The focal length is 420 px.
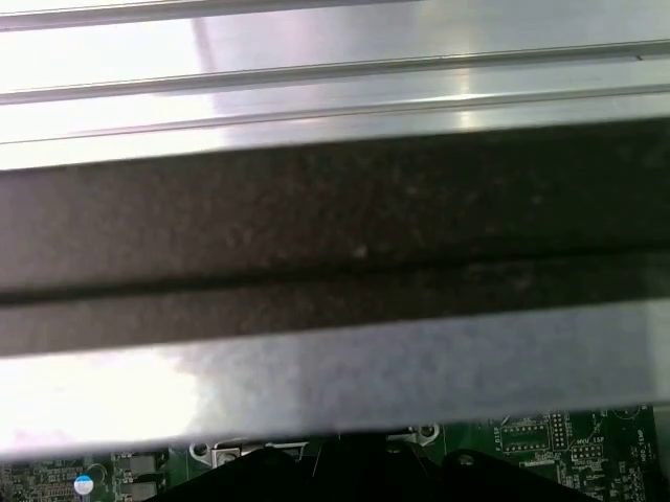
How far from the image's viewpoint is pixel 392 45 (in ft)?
0.667

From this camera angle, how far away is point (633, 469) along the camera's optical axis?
17.1cm

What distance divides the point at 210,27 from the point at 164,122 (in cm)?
5.3

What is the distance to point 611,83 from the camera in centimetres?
20.3

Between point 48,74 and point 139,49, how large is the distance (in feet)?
0.152

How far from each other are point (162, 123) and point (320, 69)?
0.082 metres

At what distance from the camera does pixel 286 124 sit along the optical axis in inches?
7.93

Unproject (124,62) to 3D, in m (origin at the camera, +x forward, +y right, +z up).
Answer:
(0.202, -0.104, 0.095)

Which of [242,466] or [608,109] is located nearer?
[242,466]

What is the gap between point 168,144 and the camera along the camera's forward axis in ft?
0.657

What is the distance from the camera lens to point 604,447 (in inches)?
6.74

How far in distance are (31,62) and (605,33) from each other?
28.4 cm

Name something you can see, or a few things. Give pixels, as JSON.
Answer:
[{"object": "dark case wall", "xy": [336, 231]}]

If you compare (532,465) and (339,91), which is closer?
(532,465)

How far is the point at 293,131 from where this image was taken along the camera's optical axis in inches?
7.92

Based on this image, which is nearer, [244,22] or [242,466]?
[242,466]

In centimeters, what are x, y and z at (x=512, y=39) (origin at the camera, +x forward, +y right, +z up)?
(20.4, 8.8, 10.8)

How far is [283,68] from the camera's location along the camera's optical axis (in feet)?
0.665
